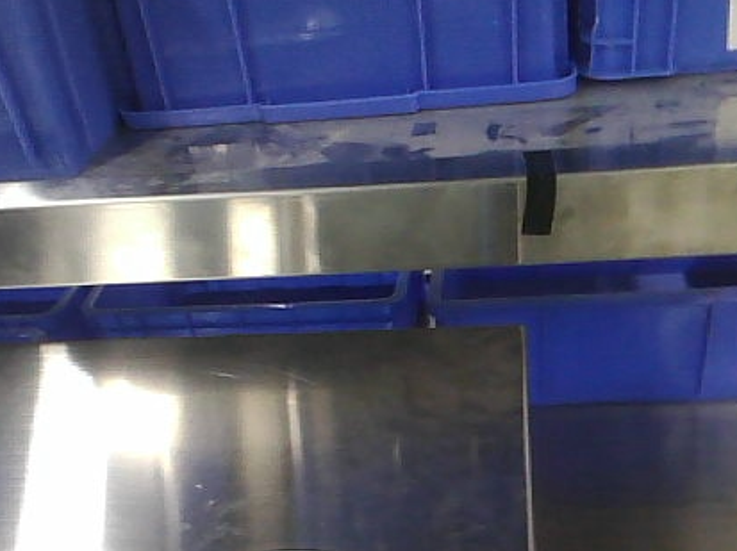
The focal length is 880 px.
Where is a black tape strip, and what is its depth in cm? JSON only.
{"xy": [538, 191], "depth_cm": 50.9}
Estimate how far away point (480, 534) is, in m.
0.429
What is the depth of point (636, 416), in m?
1.100
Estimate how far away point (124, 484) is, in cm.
48.7
